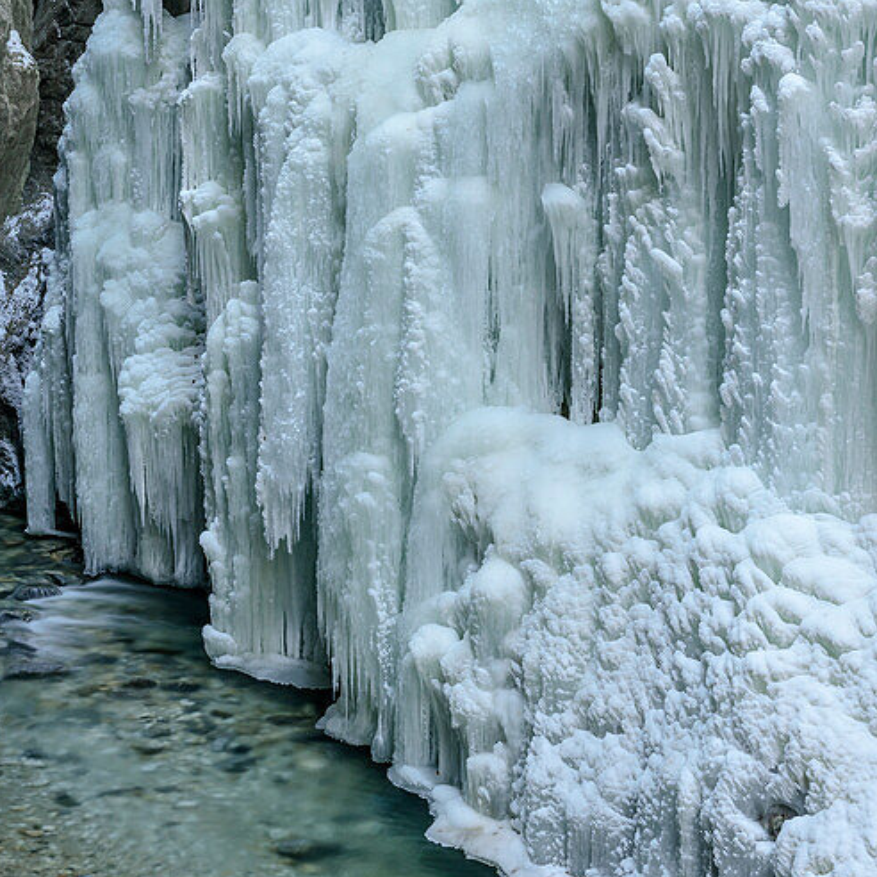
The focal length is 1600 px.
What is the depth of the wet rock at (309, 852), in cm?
600.0
